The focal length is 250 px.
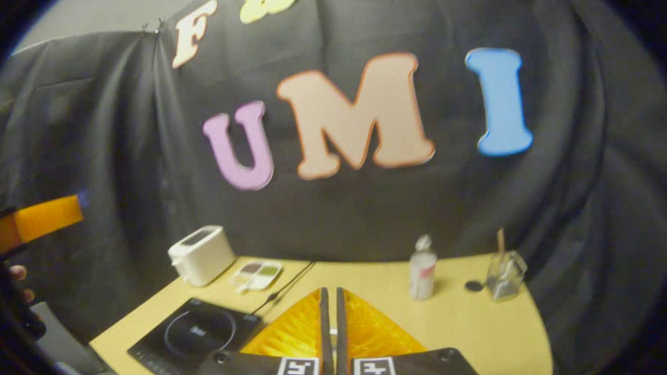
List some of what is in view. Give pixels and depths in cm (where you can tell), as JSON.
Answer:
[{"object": "glass jar", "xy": [505, 275]}, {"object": "small bottle", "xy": [422, 278], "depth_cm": 52.6}]

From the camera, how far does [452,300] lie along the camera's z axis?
505 mm

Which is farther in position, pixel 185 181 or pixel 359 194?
pixel 185 181

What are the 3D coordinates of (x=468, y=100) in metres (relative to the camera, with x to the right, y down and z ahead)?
(0.344, -0.251, 0.503)

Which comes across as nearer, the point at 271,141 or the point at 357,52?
the point at 357,52

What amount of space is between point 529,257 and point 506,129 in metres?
0.51

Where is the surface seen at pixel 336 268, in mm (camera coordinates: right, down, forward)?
(12, 307, 760)

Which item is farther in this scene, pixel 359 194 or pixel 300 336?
pixel 359 194

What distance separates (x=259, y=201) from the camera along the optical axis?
78.4 centimetres

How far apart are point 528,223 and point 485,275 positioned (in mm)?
238

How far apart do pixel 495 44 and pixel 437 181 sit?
18.92 inches

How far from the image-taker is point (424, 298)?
1.749 ft

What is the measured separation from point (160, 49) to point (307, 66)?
0.88m

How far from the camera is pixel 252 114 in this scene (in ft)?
2.23

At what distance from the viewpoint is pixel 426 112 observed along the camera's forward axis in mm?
547

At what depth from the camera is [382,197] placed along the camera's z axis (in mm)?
665

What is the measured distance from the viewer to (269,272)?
723mm

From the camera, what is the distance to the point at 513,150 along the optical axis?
1.672ft
